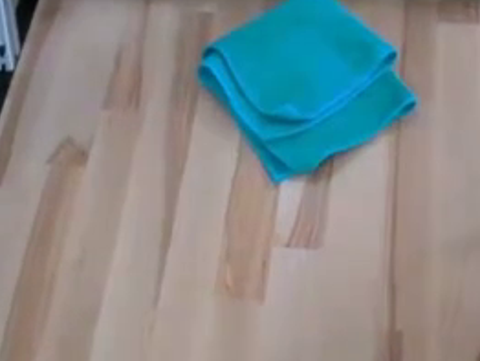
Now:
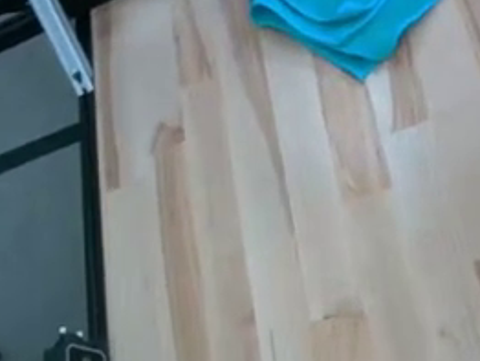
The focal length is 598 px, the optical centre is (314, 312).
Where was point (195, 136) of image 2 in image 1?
[97, 165]
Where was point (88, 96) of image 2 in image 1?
[6, 74]
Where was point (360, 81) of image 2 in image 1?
[274, 183]
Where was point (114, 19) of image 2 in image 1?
[64, 7]
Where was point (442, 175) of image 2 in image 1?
[314, 308]
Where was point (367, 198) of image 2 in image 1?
[237, 302]
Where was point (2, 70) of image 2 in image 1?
out of view
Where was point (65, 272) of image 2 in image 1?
out of view
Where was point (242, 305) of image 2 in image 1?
out of view
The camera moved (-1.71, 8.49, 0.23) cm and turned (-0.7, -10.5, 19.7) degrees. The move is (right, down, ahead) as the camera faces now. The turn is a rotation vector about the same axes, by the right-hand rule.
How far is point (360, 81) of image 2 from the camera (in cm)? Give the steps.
In image 1: (274, 183)
Lens distortion: small
Corrected for the turn = (274, 183) rotated by (0.7, 10.5, -19.7) degrees = (339, 178)
Shift in y = 178 - 81 = 97 px
Pixels from centre = 178 - 312 = -134 px
Depth = (focal length * move down - pixels from centre * move ahead) / shift = (598 * 8.49 - (-134) * 0.23) / 97 = (5077.02 - (-30.82)) / 97 = 5107.84 / 97 = 52.7 cm
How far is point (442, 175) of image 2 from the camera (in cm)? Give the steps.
In image 1: (314, 308)
Lens distortion: small
Corrected for the turn = (314, 308) rotated by (0.7, 10.5, -19.7) degrees = (420, 282)
Shift in y = 282 - 175 = 107 px
Pixels from centre = 282 - 312 = -30 px
Depth = (focal length * move down - pixels from centre * move ahead) / shift = (598 * 8.49 - (-30) * 0.23) / 107 = (5077.02 - (-6.9)) / 107 = 5083.92 / 107 = 47.5 cm
